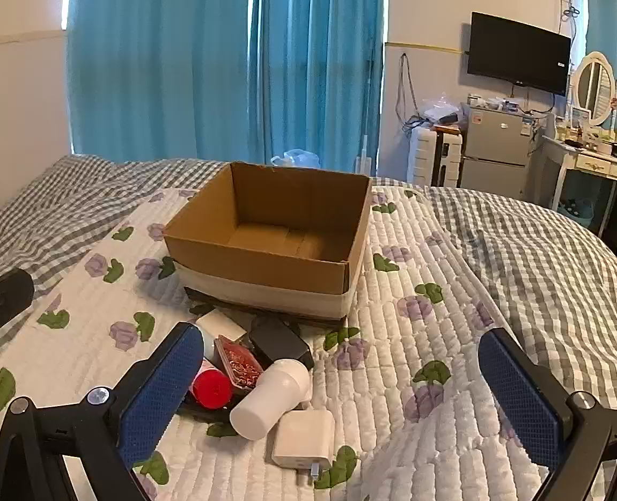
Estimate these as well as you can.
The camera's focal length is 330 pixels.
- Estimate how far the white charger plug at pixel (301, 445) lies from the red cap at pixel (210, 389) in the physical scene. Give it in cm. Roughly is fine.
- about 10 cm
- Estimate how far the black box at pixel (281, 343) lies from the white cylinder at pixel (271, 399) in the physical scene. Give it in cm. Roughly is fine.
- about 10 cm
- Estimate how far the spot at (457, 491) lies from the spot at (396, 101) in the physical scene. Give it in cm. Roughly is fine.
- about 225 cm
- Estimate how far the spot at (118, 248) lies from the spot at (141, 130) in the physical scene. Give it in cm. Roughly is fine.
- about 112 cm
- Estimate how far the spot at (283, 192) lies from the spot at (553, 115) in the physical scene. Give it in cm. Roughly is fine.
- about 206 cm
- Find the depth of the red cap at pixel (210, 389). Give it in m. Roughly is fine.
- about 0.28 m
